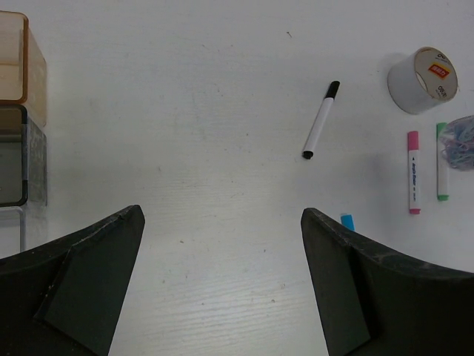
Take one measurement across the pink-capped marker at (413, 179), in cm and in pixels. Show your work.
Real size: about 12.1 cm
Opposite edges: (413, 131), (414, 213)
Size in the image = sqrt((414 - 413)^2 + (213 - 131)^2) = 82 px
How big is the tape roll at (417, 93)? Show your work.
Real size: about 9.7 cm
Opposite edges: (391, 96), (452, 65)
Size in the image = sqrt((452 - 391)^2 + (96 - 65)^2) = 68 px
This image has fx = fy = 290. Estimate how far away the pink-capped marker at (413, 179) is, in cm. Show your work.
Distance from the camera = focal length * real size / size in the image = 290 * 12.1 / 82 = 42.8 cm
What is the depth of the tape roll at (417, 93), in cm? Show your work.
Distance from the camera = focal length * real size / size in the image = 290 * 9.7 / 68 = 41.4 cm
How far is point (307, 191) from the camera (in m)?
0.361
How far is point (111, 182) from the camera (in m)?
0.297
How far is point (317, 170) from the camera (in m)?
0.371
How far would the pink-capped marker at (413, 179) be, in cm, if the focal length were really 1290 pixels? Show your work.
Distance from the camera = focal length * real size / size in the image = 1290 * 12.1 / 82 = 190.4 cm
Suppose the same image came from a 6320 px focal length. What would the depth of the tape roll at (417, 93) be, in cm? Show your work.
Distance from the camera = focal length * real size / size in the image = 6320 * 9.7 / 68 = 901.5 cm
